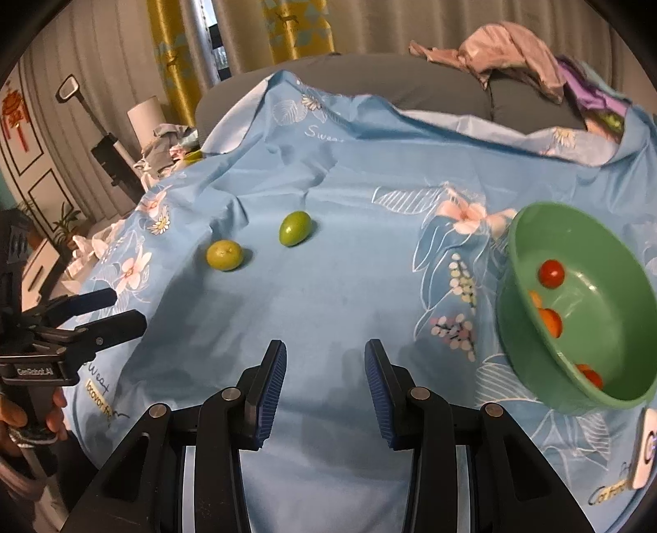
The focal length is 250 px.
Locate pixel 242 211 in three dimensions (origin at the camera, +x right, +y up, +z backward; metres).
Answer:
(-0.119, 0.078, -0.335)

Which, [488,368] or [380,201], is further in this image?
[380,201]

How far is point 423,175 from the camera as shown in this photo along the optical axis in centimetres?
35.7

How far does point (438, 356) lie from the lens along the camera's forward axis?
0.529 ft

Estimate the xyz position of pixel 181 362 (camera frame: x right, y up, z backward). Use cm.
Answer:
(-14.3, -9.1, -20.3)

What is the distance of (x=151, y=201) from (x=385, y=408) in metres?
0.595

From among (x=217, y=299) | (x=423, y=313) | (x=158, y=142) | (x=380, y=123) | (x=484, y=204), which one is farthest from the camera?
(x=158, y=142)

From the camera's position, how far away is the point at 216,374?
19.3cm

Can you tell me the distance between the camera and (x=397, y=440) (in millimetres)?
62

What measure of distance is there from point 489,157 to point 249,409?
1.754 ft

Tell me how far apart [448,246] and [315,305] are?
0.134 meters

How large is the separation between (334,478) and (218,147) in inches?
28.23

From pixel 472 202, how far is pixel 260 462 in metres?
0.353

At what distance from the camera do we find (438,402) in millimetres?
68

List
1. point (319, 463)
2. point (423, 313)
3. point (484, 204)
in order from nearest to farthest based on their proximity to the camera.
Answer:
point (319, 463) → point (423, 313) → point (484, 204)

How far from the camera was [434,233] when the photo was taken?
0.241 m

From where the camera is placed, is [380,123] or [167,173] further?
[167,173]

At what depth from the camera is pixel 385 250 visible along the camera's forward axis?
0.269 m

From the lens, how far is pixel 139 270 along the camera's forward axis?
30.8 cm

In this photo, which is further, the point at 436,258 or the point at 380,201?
the point at 380,201

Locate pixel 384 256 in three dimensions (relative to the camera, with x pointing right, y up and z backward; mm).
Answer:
(59, 11, -263)

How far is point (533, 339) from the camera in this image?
116 mm

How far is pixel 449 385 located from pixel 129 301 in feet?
1.251
